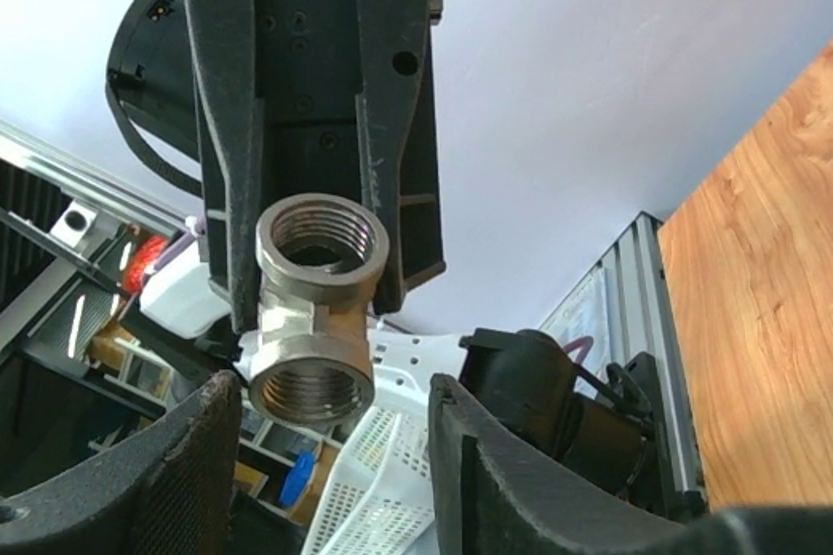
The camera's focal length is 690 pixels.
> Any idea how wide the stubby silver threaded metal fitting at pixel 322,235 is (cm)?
2.2 centimeters
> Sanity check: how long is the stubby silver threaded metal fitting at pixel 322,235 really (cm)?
4.7 centimeters
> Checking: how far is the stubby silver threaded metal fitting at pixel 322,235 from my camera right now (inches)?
5.7 inches
